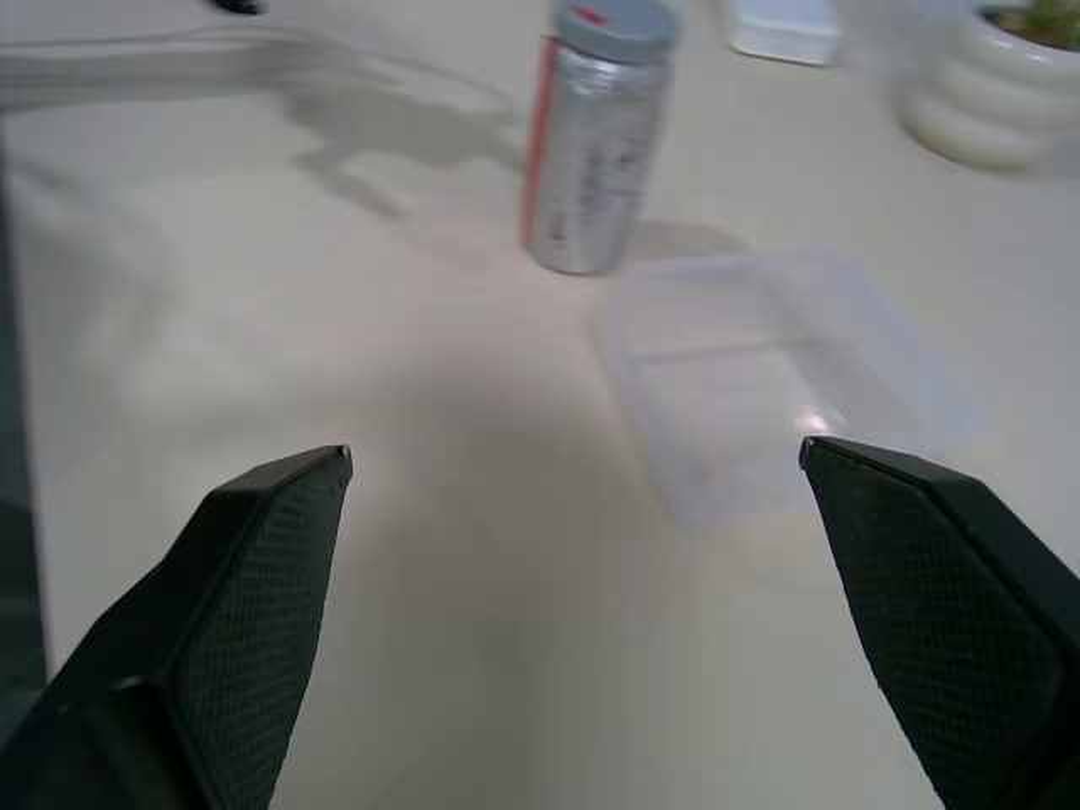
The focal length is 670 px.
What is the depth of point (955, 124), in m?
0.447
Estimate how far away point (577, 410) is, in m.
0.262
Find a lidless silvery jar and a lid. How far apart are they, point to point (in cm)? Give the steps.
Lidless silvery jar: at (604, 71), depth ≈ 25.0 cm
Lid: at (613, 29), depth ≈ 24.4 cm
Gap across the image ≈ 1.3 cm
Depth gap = 25.0 − 24.4 = 0.6 cm
Straight-line distance = √(gap across the image² + depth gap²) = √(1.3² + 0.6²) = 1.4 cm
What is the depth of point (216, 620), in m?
0.060
